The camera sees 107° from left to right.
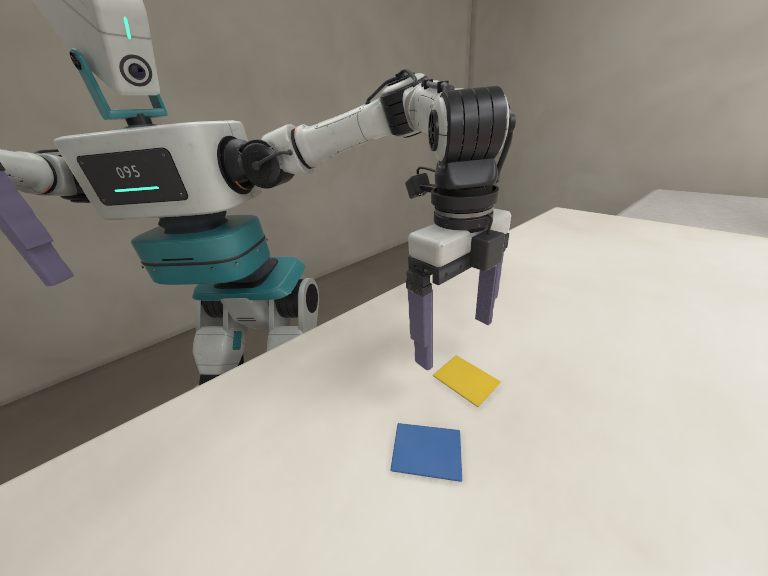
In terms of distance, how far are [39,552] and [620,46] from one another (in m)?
3.128

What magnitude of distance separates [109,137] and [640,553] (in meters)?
0.932

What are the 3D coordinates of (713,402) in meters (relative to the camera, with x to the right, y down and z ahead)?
(0.419, 0.146, 0.363)

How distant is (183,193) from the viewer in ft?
1.852

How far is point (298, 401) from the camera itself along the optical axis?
1.386ft

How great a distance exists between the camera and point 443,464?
1.068 feet

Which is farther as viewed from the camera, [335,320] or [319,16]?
[319,16]

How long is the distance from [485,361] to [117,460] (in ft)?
1.724

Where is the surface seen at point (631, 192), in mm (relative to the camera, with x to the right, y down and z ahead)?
(1853, -715, 2134)

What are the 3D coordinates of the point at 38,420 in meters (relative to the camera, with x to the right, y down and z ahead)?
(-1.730, 0.663, 1.427)

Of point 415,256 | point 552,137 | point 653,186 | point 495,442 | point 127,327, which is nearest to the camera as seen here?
point 415,256

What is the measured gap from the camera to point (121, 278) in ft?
5.439

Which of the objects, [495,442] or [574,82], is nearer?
[495,442]

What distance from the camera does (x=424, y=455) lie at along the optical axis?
33.6cm

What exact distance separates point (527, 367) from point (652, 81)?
8.298ft

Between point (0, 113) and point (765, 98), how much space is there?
3736mm

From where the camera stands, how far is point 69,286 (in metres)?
1.534

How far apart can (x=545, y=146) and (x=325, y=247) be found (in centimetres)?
208.6

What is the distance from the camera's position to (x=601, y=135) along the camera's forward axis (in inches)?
84.38

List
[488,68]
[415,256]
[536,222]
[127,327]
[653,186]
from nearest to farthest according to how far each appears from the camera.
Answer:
[415,256] → [536,222] → [127,327] → [653,186] → [488,68]

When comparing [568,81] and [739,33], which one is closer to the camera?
[739,33]

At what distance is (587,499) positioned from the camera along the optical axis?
0.943 feet

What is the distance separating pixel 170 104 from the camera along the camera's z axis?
1530 mm
